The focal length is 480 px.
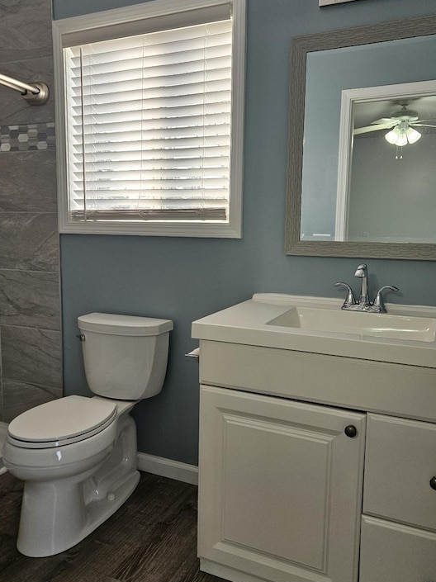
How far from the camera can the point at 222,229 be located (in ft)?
6.59

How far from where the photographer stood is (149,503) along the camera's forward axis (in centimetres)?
210

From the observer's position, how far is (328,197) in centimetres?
181

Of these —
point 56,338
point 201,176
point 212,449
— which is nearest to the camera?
point 212,449

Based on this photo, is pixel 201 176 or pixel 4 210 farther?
pixel 4 210

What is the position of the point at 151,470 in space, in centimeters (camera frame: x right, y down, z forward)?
(-32, 86, 233)

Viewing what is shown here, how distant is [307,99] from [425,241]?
2.27 ft

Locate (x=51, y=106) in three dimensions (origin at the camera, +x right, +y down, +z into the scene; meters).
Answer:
(-0.80, -0.89, 2.33)

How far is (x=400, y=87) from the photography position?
5.42 ft

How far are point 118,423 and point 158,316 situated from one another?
0.49m

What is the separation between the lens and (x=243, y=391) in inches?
59.7

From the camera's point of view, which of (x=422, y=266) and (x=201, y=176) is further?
(x=201, y=176)

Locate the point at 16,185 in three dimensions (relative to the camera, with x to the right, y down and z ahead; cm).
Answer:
(-103, -54, 248)

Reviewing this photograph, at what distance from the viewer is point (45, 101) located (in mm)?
2321

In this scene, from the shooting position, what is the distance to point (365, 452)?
1356 millimetres

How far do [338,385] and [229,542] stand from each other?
677 millimetres

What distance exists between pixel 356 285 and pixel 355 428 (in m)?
0.63

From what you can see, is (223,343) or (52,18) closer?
(223,343)

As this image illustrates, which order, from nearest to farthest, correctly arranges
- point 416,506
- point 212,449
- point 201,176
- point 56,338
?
point 416,506 < point 212,449 < point 201,176 < point 56,338

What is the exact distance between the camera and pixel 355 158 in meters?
1.75

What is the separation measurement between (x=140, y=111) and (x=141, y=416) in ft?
4.62

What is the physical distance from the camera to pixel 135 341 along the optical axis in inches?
81.1

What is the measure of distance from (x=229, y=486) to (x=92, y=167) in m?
1.55
